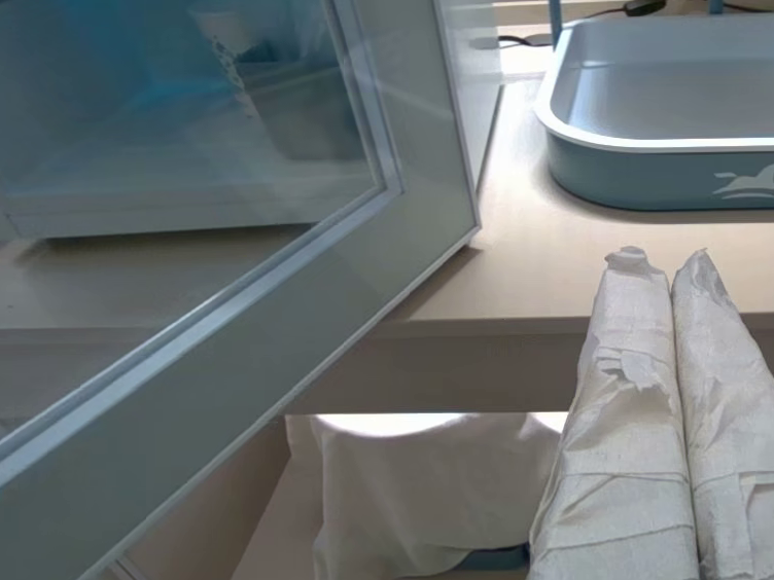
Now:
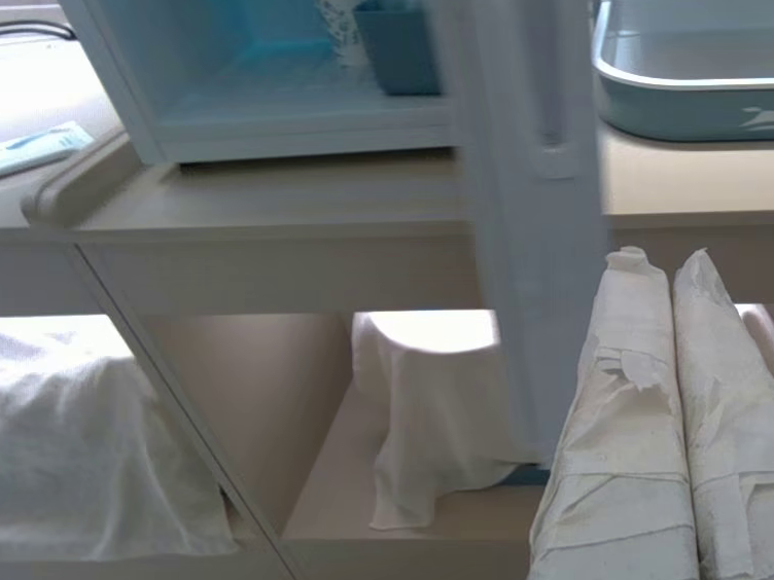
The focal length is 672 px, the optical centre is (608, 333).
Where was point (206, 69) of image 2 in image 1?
[81, 121]
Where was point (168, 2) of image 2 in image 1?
[19, 45]
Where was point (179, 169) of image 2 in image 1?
[46, 244]
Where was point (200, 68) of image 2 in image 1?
[71, 121]
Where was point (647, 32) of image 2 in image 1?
[617, 63]
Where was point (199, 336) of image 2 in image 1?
hidden
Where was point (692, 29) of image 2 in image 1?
[667, 59]
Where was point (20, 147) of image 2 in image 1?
out of view
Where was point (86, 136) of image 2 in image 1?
out of view
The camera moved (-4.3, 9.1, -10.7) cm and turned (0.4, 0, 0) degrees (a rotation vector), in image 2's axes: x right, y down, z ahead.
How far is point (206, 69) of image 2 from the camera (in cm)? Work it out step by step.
In image 1: (81, 121)
Lens distortion: small
Corrected for the turn = (81, 121) rotated by (-0.4, 0, 0) degrees = (82, 126)
Parallax in x = 82 - 206 = -124 px
Pixels from centre = 82 - 608 = -526 px
Depth = (focal length × move right - pixels from centre × move ahead) / parallax = (672 × (-4.3) - (-526) × (-10.7)) / (-124) = (-2889.6 - 5628.2) / (-124) = -8517.8 / (-124) = 68.7 cm
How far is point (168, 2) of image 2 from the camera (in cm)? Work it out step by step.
In image 1: (19, 45)
Lens distortion: small
Corrected for the turn = (19, 45) rotated by (-0.4, 0, 0) degrees = (21, 51)
Parallax in x = 21 - 168 = -147 px
Pixels from centre = 21 - 608 = -587 px
Depth = (focal length × move right - pixels from centre × move ahead) / parallax = (672 × (-4.3) - (-587) × (-10.7)) / (-147) = (-2889.6 - 6280.9) / (-147) = -9170.5 / (-147) = 62.4 cm
